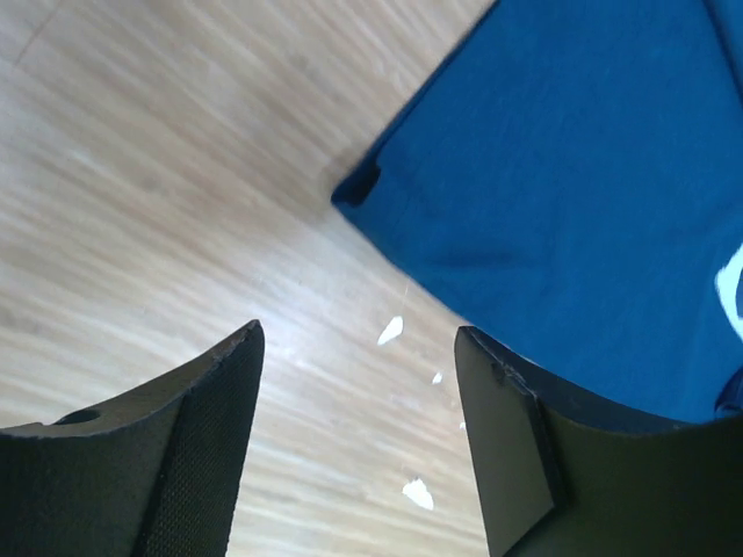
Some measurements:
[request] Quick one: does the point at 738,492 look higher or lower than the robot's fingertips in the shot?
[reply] lower
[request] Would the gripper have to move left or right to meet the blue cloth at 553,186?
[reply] right
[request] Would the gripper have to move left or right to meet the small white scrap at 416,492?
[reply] right
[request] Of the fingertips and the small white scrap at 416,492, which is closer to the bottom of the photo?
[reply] the small white scrap at 416,492
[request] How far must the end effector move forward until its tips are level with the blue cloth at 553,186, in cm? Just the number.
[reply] 10.7
